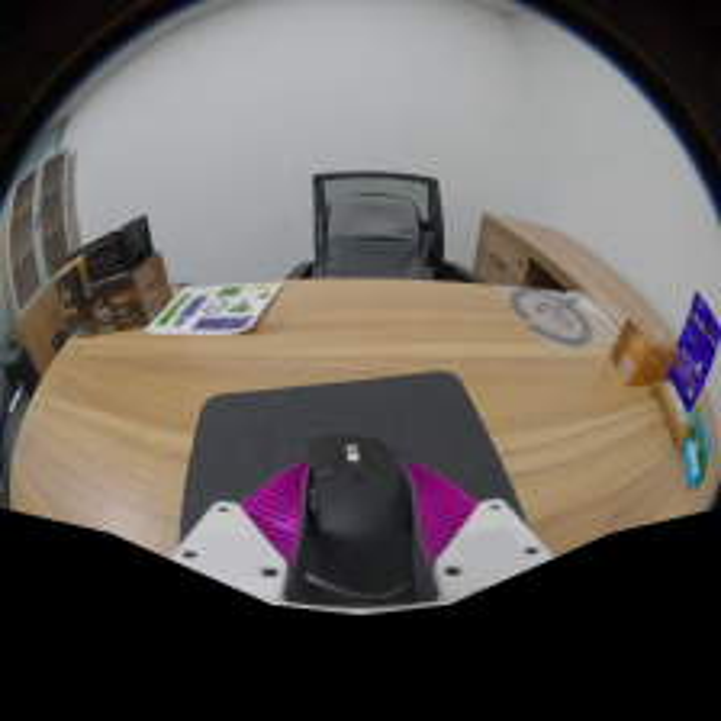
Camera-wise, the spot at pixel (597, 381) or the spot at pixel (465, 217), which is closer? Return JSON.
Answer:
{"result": "spot at pixel (597, 381)"}
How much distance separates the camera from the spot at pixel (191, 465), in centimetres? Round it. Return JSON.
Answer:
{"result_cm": 19}
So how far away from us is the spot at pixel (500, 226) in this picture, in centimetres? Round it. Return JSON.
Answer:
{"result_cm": 89}
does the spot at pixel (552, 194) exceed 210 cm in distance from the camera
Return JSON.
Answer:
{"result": false}
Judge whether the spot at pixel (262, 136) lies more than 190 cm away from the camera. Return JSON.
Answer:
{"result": false}
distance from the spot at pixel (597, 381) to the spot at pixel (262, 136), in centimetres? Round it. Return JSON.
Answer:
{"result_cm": 163}
